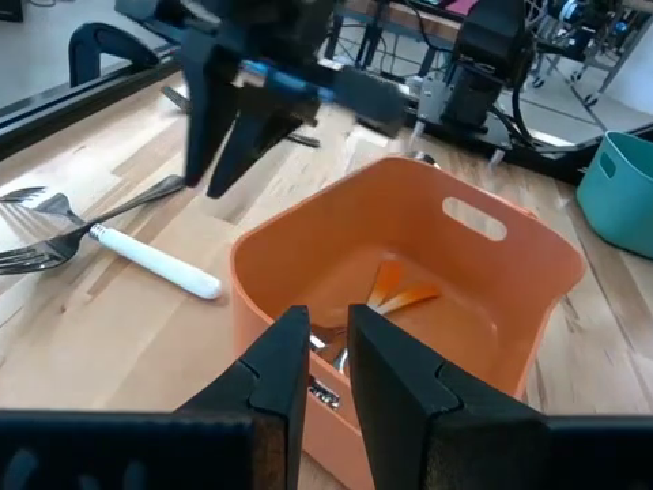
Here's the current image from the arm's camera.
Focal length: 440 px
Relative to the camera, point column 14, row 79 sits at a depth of 2.15 m.
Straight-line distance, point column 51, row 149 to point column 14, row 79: 2.41 m.
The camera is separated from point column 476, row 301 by 0.33 m.
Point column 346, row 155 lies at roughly 0.48 m from the camera.
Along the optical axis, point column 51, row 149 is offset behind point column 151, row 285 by 0.08 m.
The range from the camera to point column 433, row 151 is 0.55 m.
